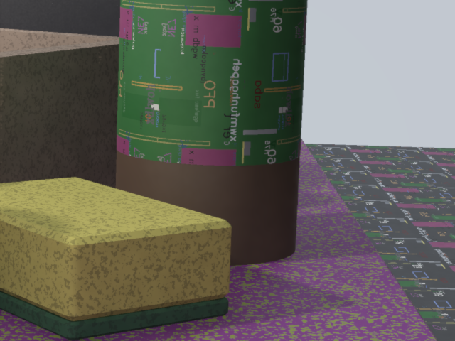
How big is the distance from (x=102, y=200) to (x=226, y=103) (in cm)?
7.1

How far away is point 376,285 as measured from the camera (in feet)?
1.814

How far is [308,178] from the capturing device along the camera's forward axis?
79.0 cm

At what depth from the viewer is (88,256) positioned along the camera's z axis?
46.0cm

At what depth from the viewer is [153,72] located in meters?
0.569

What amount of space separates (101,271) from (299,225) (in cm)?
21.0

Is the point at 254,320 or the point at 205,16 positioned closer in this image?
the point at 254,320

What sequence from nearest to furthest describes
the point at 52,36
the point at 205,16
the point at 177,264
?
the point at 177,264, the point at 205,16, the point at 52,36

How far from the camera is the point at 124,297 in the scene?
1.547ft

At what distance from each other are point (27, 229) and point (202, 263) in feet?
0.195

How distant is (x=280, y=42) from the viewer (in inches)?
22.48

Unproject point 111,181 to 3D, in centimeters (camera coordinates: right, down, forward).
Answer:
(-5.6, 0.5, 70.6)

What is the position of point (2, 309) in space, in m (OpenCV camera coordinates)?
(-0.076, 0.047, 0.495)

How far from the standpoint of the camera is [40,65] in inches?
24.98

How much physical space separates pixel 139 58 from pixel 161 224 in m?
0.109

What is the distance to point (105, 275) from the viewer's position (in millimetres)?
465

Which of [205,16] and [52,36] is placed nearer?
[205,16]

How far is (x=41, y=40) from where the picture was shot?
0.748 metres

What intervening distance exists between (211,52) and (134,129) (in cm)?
4.6

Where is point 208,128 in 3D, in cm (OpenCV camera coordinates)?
(-0.7, -1.6, 56.5)

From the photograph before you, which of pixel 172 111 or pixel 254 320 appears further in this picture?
pixel 172 111

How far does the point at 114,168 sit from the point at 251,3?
17.1 cm

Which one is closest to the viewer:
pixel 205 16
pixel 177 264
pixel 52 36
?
pixel 177 264
